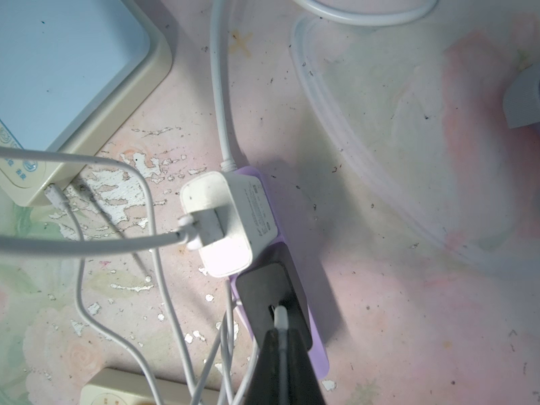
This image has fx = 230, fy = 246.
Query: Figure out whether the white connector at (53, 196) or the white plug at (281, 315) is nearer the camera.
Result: the white plug
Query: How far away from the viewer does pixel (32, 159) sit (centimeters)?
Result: around 17.2 cm
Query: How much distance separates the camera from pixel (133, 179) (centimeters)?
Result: around 20.8 cm
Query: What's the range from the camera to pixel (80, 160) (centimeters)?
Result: around 19.6 cm
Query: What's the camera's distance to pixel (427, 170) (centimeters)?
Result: around 18.7 cm
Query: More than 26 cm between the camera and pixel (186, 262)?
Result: nope
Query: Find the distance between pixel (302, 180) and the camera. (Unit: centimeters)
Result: around 19.5 cm
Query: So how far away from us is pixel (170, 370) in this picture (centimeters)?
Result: around 20.7 cm
